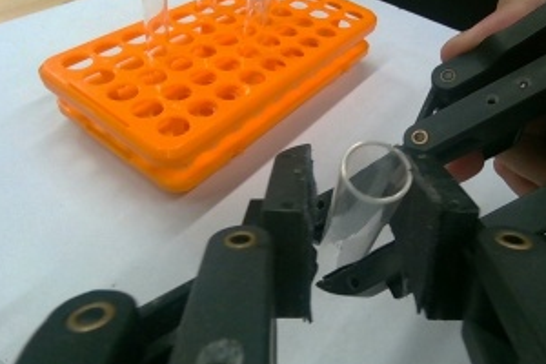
The longest measurement of the orange rack is around 10 inches.
Between the small tube @ (x=204, y=0) and the test tube @ (x=157, y=19), the greater distance from the camera belongs to the small tube.
The camera sees the orange rack at a depth of 10 inches.
Going straight from the small tube @ (x=204, y=0) to the orange rack @ (x=175, y=101) covers 4 inches.
